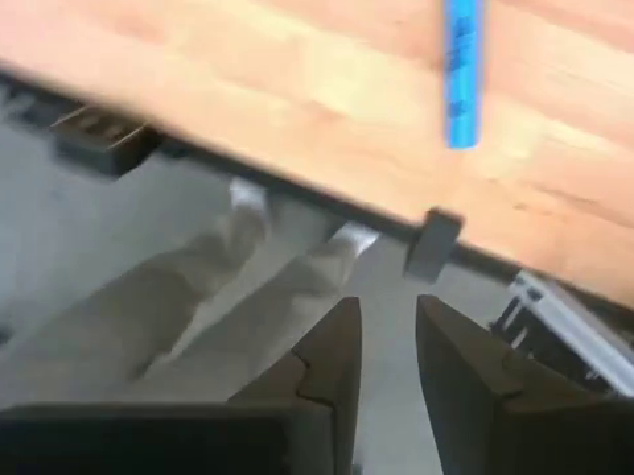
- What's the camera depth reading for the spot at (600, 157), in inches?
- 10.0 inches
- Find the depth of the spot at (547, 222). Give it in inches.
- 11.3 inches
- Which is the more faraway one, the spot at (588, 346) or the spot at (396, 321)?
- the spot at (396, 321)
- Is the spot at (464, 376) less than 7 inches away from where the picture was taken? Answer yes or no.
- yes
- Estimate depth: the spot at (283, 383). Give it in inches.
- 2.5 inches
